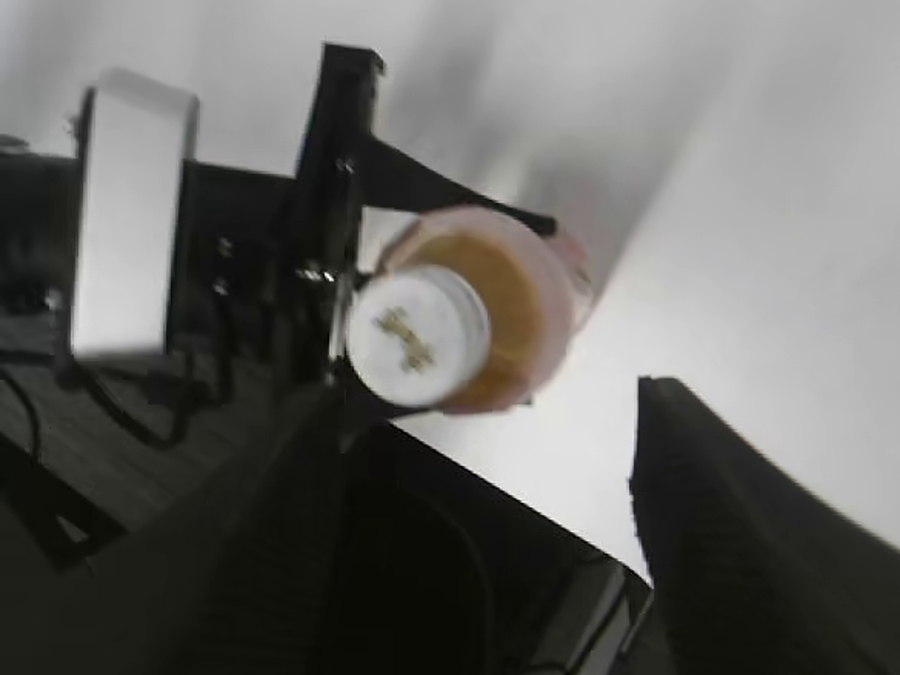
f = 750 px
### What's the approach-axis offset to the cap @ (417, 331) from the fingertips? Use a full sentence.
The gripper's remaining advance to be level with the cap @ (417, 331) is 4.4 centimetres.

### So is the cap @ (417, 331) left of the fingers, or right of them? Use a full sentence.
Relative to my fingers, the cap @ (417, 331) is on my left.

